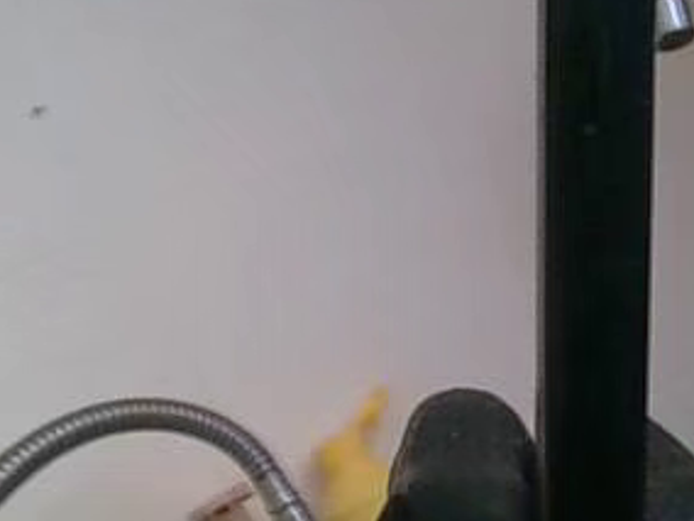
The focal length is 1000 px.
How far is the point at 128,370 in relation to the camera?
1.785ft

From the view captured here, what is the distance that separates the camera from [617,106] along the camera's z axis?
0.058m

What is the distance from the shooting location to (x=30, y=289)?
54.8cm

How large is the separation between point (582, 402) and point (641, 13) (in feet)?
0.076

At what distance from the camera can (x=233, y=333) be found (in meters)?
0.557

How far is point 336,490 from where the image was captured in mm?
516

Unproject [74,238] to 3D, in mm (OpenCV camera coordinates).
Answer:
(-144, -11, 558)

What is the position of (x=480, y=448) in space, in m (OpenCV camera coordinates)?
(0.011, 0.015, 0.080)

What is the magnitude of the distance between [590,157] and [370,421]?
1.646 feet

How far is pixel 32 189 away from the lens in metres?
0.562

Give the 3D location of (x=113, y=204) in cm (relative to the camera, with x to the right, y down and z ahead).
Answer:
(-12.5, -3.0, 56.6)

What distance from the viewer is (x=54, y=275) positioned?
552 mm

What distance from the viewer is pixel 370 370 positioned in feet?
1.845

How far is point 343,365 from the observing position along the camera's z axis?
56.1 centimetres
